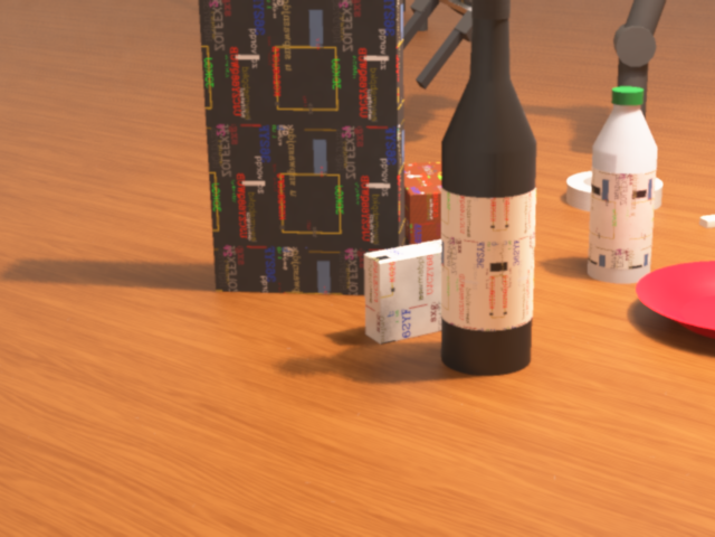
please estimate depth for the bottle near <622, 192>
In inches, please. 46.6 inches
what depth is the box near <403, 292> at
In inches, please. 42.1 inches
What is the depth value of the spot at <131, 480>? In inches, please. 33.5 inches
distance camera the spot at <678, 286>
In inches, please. 45.8 inches
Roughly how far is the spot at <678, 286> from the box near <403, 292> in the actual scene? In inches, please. 11.0 inches
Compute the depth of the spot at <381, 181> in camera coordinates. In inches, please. 45.4 inches
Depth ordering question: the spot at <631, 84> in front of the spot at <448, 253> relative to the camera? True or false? false
